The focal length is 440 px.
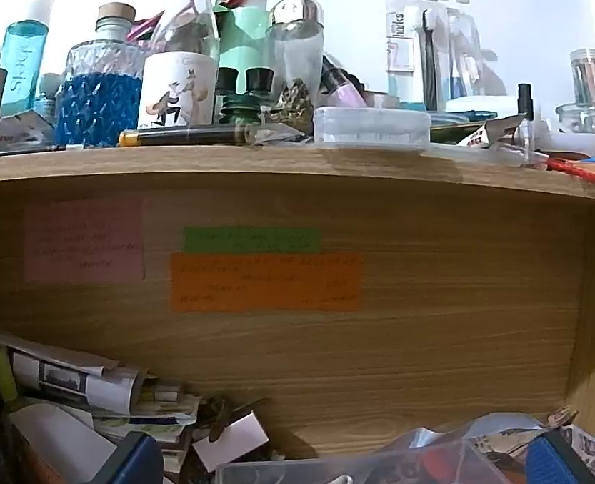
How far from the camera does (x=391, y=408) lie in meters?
0.491

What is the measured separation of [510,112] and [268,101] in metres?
0.176

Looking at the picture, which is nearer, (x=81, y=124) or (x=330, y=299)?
(x=81, y=124)

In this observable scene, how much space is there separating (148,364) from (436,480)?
13.23 inches

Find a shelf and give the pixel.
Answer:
[274, 171]

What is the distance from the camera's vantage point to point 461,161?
253 millimetres

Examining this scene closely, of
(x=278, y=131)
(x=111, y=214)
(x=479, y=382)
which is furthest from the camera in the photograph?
(x=479, y=382)

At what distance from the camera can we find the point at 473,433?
0.505 m

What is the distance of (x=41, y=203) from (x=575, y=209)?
0.646m

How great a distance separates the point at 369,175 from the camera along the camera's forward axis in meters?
0.248

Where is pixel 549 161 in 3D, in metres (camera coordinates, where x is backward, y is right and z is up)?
(-0.280, 0.180, 0.065)

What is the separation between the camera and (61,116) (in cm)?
26.1

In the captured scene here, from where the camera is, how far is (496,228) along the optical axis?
488 millimetres

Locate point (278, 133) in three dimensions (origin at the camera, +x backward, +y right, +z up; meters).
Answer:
(-0.251, -0.011, 0.064)

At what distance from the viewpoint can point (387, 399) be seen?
0.490 m

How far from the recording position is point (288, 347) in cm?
47.1

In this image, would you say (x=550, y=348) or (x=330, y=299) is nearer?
(x=330, y=299)

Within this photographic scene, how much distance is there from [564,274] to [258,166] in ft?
1.520
